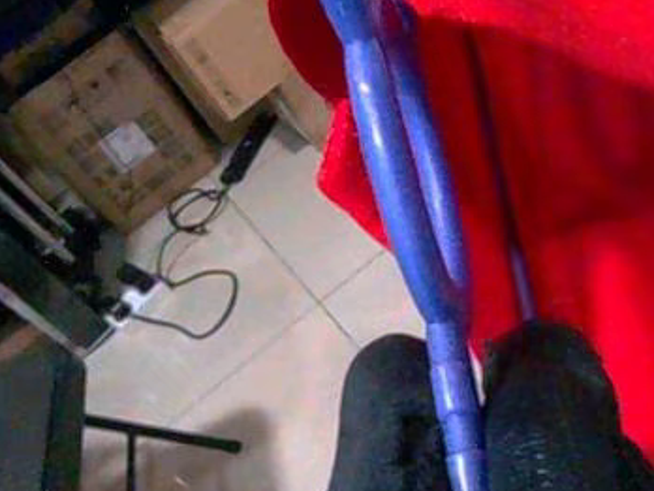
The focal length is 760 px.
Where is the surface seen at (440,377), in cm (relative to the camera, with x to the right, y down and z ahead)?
(1.1, 1.3, 7.2)

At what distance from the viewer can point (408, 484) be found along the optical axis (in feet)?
0.216

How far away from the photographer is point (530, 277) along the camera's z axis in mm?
147

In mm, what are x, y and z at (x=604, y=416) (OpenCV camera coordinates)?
(26, 16, 66)

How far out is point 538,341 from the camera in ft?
0.251

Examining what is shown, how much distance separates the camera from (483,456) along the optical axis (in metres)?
0.067

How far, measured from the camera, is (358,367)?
8.9 centimetres

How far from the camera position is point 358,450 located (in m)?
0.072

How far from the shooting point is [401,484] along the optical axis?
6.6 cm

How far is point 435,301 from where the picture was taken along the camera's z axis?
75 mm

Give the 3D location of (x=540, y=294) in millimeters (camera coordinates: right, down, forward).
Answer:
(43, 10, 147)

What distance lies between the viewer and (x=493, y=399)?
2.81 inches
